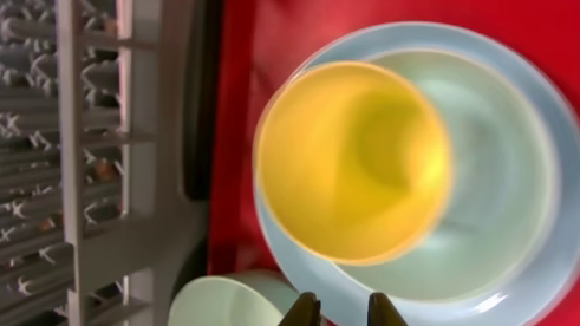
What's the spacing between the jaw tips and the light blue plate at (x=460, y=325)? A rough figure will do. That's about 0.16m.
